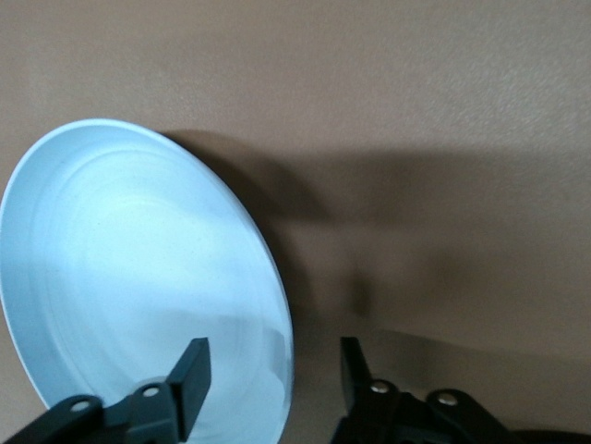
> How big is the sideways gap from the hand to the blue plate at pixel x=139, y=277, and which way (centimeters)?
7.9 centimeters to the left.
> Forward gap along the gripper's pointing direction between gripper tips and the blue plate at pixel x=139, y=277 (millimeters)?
44 millimeters.
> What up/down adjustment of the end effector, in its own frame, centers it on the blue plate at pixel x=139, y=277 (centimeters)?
2.4 centimeters up.
